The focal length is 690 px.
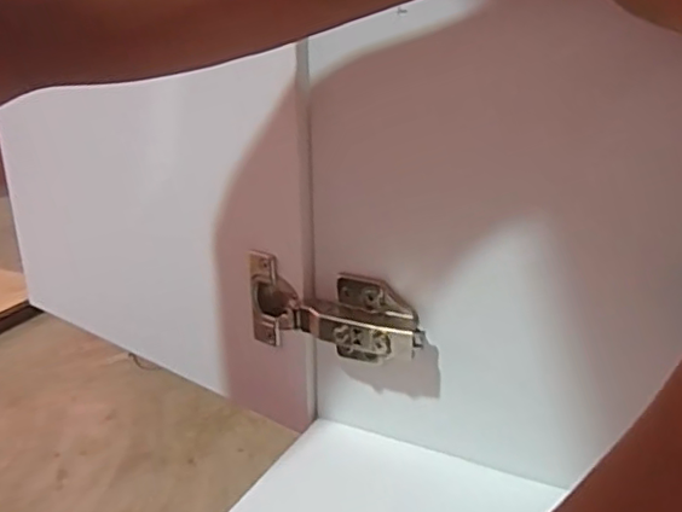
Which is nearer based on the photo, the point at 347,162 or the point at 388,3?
the point at 388,3

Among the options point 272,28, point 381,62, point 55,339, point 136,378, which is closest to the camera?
point 272,28

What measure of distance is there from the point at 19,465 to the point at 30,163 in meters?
0.818

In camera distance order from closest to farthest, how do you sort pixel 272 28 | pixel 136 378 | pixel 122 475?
pixel 272 28
pixel 122 475
pixel 136 378

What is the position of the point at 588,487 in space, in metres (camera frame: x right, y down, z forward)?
(0.072, 0.068, 0.201)

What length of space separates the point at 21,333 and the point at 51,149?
1224mm

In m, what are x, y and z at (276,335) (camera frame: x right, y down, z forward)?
(-0.041, 0.051, 0.440)

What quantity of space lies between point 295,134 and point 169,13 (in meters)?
0.135

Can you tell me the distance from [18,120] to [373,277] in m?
0.329

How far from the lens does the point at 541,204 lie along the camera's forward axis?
0.349 meters

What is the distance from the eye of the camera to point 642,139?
31.9 cm

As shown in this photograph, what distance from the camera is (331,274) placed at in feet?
1.323

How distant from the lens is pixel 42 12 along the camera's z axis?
260 millimetres

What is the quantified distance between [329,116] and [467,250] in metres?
0.105

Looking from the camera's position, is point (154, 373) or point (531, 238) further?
point (154, 373)

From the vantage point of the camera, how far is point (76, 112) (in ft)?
1.777

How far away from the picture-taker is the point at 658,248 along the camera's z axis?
0.333m

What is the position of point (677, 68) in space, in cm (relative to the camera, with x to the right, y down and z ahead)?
(14.6, -8.2, 29.8)

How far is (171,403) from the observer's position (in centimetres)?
134.2

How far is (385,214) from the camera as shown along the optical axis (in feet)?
1.266

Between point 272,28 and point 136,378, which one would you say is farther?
point 136,378

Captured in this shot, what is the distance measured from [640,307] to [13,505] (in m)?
1.069

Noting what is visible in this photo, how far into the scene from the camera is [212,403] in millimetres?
1325
